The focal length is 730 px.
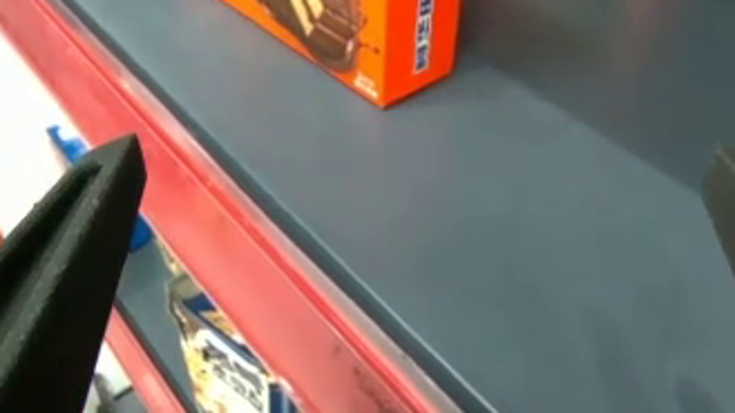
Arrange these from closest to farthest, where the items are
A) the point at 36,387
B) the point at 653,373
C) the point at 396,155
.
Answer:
the point at 36,387
the point at 653,373
the point at 396,155

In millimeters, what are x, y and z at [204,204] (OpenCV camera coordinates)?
(-70, -2, 319)

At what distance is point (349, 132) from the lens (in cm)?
31.2

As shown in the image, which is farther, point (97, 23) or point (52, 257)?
point (97, 23)

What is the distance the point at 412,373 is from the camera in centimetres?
24.4

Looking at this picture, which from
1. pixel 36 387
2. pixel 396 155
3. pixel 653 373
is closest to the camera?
pixel 36 387

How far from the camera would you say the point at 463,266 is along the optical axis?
26.3 cm

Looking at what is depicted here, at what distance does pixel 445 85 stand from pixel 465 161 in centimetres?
4.9

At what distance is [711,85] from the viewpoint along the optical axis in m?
0.329

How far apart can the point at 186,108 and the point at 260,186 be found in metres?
0.061

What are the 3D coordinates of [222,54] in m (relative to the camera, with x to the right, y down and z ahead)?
(-0.069, -0.073, 0.351)

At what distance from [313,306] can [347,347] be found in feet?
0.069

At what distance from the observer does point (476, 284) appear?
10.18 inches

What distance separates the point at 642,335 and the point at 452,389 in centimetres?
6.5

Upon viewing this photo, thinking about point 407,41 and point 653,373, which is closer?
point 653,373

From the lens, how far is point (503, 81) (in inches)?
13.11

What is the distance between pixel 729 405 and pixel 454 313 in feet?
0.289

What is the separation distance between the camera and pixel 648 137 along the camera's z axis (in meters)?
0.307

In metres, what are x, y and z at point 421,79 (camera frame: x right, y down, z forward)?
(0.024, -0.057, 0.327)

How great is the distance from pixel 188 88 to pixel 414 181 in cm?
11.8

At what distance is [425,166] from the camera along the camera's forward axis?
29.8 centimetres

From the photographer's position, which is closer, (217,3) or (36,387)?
(36,387)

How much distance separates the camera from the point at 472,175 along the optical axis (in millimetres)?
293
